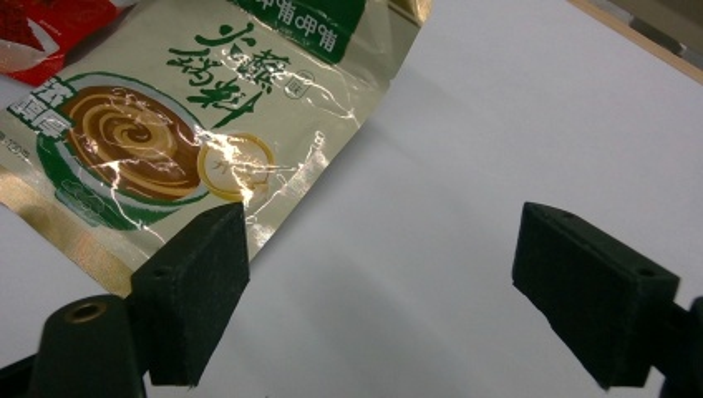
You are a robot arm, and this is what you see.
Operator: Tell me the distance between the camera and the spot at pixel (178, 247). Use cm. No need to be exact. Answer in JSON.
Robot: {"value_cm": 7}
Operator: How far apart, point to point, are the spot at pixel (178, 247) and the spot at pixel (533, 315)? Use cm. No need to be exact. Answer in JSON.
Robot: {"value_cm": 14}
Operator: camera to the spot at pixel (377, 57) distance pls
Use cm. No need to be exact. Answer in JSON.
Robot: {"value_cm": 18}
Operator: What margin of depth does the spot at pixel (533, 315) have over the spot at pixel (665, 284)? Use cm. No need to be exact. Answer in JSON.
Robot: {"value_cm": 9}
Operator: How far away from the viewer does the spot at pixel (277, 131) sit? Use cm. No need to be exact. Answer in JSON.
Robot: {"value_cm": 17}
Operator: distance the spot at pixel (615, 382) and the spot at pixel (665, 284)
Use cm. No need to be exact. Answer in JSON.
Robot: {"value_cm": 2}
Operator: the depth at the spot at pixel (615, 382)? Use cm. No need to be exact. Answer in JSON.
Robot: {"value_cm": 7}
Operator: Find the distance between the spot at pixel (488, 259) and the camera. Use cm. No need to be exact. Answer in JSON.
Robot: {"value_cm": 16}
